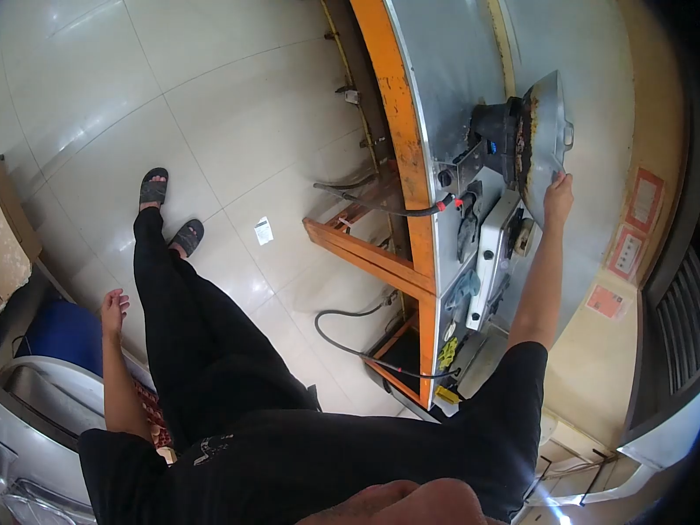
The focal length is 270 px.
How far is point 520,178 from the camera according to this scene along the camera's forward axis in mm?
636

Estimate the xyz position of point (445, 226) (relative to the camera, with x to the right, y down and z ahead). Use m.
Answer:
(0.293, -0.110, 0.788)

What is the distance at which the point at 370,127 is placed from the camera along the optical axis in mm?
1506

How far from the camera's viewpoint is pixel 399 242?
6.848 ft

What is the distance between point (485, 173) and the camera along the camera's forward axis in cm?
91.6

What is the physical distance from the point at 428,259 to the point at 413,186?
0.870 ft

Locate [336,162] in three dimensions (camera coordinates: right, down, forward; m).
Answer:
(-0.066, -0.556, 1.432)

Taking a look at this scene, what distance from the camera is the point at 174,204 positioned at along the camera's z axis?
0.92 meters

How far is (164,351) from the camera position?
442mm

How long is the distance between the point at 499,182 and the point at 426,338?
2.574 feet

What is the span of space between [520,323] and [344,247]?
95.1 cm

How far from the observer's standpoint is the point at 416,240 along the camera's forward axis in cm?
85.6

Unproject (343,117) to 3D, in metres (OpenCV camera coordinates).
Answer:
(-0.020, -0.807, 1.353)

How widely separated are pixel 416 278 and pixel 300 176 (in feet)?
2.58

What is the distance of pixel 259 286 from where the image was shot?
138.1 centimetres

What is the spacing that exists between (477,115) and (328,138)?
2.703 feet

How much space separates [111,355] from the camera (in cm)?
34.1
